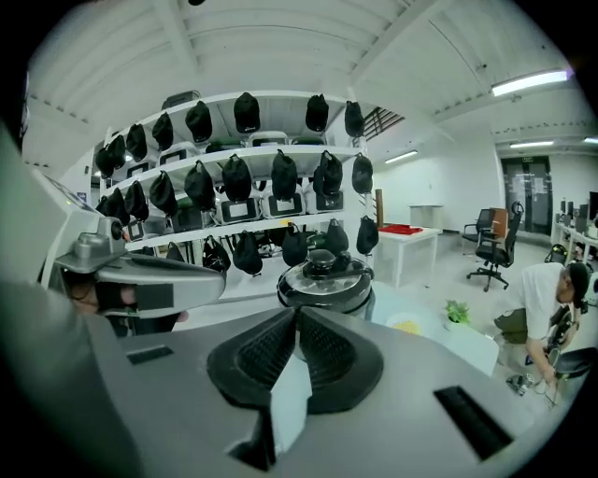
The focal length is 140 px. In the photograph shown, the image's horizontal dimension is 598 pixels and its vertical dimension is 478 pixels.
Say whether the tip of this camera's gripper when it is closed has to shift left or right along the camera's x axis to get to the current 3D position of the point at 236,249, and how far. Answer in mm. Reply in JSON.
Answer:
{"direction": "left", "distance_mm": 312}

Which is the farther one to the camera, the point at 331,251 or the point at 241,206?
the point at 241,206

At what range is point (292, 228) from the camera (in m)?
0.803

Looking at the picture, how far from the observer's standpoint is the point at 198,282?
10.0 centimetres

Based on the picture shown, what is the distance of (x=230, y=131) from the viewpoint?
0.995 meters

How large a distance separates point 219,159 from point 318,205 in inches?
28.33

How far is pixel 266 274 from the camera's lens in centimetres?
101.2

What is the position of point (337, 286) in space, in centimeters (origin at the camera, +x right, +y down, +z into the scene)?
(9.1, 10.8, 29.7)

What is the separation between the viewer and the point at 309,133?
4.112ft

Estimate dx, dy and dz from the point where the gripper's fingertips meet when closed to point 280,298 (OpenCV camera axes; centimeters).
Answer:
(-3.3, 10.0, 23.1)

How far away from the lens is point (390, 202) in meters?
4.263

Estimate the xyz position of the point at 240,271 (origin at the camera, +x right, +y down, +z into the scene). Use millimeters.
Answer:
(-460, 276, 1094)

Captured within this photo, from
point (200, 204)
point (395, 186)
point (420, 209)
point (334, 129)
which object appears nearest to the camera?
point (200, 204)

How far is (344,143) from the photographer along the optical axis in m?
1.212

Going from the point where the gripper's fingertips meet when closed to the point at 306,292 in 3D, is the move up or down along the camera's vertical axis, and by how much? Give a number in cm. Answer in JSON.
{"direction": "down", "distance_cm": 6.8}

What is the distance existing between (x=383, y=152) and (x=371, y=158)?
499 millimetres

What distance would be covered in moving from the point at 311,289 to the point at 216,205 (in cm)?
92.4

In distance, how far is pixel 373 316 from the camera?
452mm

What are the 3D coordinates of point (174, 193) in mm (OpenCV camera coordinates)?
(-691, -248, 628)

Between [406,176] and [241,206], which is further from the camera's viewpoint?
[406,176]

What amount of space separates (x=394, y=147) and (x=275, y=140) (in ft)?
15.190

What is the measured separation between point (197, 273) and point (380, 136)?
485.9 cm

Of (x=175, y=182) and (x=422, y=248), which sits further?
(x=422, y=248)

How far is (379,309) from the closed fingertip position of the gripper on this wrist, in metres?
0.552

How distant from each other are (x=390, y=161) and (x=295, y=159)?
4871mm

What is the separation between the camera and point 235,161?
626 millimetres

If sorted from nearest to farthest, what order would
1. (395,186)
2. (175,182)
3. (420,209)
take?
(175,182) < (420,209) < (395,186)
